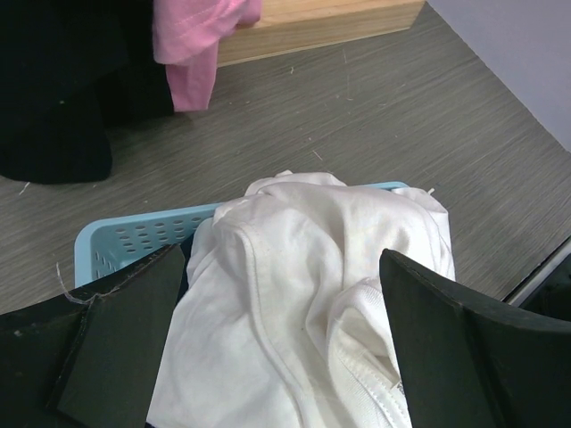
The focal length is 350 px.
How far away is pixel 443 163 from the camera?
18.68 inches

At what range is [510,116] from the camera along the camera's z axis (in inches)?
21.49

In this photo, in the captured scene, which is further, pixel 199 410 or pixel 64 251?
pixel 64 251

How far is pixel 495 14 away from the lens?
1.949 feet

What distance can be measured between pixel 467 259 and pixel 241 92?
34.9cm

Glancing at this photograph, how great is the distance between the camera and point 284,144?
429 mm

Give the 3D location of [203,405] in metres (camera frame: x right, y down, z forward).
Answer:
(-0.048, 0.112, 0.206)

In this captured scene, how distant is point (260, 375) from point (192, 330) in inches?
2.02

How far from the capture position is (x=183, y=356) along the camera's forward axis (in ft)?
0.707

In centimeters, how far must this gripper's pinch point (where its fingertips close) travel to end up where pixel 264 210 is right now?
7.4

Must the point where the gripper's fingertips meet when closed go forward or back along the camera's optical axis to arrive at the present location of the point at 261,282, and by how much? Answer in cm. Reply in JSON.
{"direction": "forward", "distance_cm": 4.5}

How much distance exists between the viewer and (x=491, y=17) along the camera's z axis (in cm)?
60.1

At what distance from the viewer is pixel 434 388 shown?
96 mm

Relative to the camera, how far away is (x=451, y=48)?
579 millimetres

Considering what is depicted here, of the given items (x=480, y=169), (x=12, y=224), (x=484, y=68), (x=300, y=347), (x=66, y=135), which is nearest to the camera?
(x=300, y=347)

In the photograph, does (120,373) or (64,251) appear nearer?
(120,373)

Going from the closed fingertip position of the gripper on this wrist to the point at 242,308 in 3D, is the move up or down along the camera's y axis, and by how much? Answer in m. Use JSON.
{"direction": "down", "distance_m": 0.038}

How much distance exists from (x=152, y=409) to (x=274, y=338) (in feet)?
0.305

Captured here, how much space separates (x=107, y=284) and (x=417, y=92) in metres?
0.530

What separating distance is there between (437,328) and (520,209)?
47.4 cm

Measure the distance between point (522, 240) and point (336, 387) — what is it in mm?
396

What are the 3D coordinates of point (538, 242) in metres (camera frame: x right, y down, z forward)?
(0.335, 0.035, 0.459)

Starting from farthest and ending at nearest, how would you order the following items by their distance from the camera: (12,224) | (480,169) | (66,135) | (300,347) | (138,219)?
(480,169) → (12,224) → (66,135) → (138,219) → (300,347)

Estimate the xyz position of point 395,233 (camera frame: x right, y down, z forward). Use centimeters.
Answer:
(6.6, 1.0, 20.8)

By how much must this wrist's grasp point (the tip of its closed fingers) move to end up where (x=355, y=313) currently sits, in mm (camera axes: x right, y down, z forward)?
(38, 33, 29)

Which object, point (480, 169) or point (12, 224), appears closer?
point (12, 224)

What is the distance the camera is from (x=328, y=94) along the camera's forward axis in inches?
18.84
